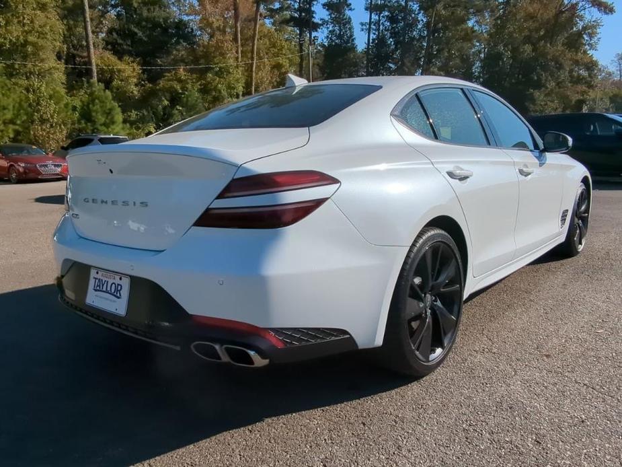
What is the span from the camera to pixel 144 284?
2.61 meters

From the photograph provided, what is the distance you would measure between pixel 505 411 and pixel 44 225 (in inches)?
288

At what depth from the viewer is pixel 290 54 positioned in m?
51.5

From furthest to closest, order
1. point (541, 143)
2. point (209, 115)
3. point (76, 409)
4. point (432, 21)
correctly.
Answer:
point (432, 21)
point (541, 143)
point (209, 115)
point (76, 409)

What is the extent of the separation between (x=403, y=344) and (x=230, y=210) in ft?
3.65

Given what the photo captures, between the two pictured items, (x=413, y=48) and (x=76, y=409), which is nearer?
(x=76, y=409)

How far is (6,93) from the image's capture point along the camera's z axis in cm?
2525

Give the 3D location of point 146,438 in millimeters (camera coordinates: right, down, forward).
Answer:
(-732, 909, 2633)

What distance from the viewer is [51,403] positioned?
2.95 metres

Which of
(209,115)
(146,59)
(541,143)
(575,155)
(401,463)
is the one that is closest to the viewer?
(401,463)

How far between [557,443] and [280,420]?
1.22m

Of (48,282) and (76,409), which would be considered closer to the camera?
(76,409)

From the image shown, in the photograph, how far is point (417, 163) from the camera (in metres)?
3.08

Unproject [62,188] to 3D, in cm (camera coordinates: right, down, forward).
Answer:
(-664, -119, 1583)

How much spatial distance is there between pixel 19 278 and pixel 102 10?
43.9 meters

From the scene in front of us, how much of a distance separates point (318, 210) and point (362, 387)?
1.11 meters

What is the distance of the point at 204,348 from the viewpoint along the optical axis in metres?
2.52

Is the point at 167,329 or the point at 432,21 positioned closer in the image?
the point at 167,329

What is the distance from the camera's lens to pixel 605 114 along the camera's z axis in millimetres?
13844

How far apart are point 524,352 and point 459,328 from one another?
1.37 ft

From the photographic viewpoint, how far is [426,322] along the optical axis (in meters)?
3.13

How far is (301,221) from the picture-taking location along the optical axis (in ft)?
8.08

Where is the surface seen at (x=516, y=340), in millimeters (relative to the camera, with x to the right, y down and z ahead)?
(1290, 672, 3715)
